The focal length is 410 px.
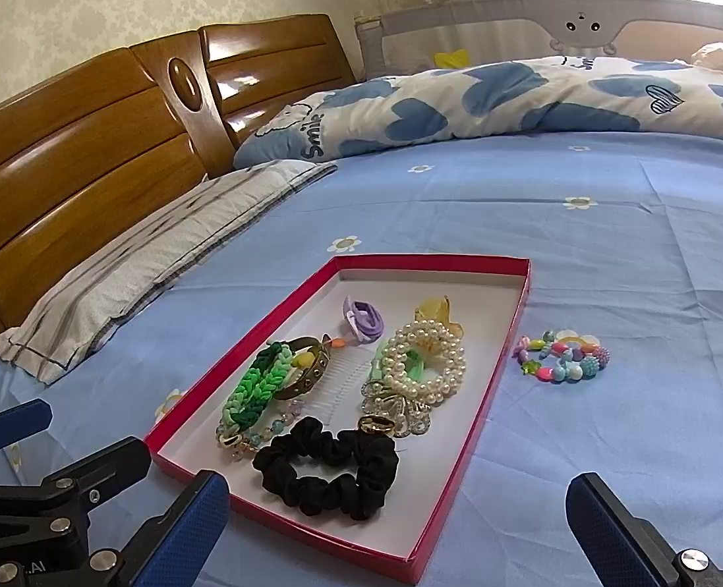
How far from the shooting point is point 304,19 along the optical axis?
1.452m

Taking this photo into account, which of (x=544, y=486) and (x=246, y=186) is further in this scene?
(x=246, y=186)

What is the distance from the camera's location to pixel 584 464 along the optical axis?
0.181 m

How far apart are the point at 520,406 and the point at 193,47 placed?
1.372 metres

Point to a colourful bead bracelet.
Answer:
[564,358]

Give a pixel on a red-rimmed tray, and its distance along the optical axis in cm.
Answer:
(416, 497), 19.4 cm

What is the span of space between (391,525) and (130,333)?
475mm

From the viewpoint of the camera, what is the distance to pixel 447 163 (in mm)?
760

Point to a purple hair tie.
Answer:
(362, 313)

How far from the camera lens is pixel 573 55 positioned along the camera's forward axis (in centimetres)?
123.3

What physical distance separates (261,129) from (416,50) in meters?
0.937

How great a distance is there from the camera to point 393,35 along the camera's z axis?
157.4 cm

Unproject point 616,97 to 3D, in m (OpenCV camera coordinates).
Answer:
(0.545, -0.467, 0.701)

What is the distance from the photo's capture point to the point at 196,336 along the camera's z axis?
435mm

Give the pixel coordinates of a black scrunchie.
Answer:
(331, 465)

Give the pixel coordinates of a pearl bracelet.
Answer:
(428,358)

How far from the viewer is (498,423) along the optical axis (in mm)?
226

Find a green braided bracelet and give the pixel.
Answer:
[258,389]

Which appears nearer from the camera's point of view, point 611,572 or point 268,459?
point 611,572

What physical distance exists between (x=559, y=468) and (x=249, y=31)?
1599mm

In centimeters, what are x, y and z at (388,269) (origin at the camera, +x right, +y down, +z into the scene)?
(2.8, -2.6, 42.7)

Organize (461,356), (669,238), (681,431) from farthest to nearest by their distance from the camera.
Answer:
(669,238), (461,356), (681,431)

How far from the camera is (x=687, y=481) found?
145 mm
